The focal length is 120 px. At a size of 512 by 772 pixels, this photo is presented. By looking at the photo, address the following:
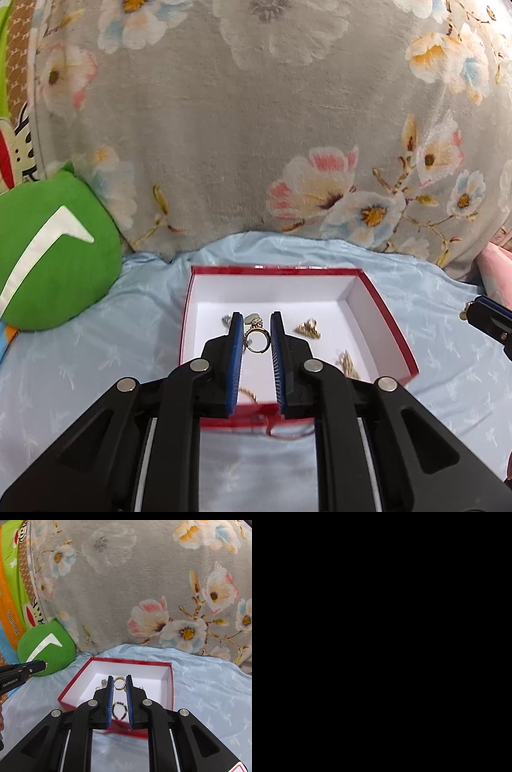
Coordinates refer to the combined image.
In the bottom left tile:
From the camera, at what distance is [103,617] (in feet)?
1.715

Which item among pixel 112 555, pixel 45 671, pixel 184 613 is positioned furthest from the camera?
pixel 45 671

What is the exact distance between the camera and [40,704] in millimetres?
365

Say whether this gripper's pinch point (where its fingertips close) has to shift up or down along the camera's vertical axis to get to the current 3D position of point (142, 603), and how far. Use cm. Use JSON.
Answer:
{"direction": "up", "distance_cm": 20.4}

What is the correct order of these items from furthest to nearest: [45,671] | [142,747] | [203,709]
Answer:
[45,671] → [203,709] → [142,747]

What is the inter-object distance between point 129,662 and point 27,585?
2.287 feet

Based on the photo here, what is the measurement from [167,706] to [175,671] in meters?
0.186

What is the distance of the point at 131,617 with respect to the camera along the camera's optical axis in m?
0.486

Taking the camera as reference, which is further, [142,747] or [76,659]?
[76,659]

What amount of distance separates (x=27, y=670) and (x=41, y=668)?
41 mm

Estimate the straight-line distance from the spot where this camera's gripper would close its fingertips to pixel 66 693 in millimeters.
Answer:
309

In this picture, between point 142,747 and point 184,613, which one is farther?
point 184,613

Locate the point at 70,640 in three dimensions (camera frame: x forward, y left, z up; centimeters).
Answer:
(63.2, 31.6, 3.5)

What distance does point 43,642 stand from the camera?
537 mm

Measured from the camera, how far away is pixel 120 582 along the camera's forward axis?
0.402 metres

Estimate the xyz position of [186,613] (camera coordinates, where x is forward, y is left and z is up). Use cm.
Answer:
(40.8, -23.1, 12.7)

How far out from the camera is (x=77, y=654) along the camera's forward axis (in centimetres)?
68.6

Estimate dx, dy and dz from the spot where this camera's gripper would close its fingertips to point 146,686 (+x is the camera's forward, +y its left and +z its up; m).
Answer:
(0.309, -0.084, -0.115)

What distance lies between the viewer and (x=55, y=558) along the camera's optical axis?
0.369 m

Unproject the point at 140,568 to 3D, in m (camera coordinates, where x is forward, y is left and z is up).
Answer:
(0.352, -0.051, 0.270)

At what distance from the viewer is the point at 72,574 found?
0.413m

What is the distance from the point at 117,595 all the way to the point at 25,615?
557 mm

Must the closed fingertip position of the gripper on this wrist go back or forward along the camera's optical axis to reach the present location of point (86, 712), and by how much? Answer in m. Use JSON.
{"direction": "back", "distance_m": 0.062}

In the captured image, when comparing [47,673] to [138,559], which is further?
[47,673]

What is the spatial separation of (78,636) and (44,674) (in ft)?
0.960

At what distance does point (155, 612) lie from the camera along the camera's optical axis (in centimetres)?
44.5

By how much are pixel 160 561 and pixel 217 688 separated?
1.684 feet
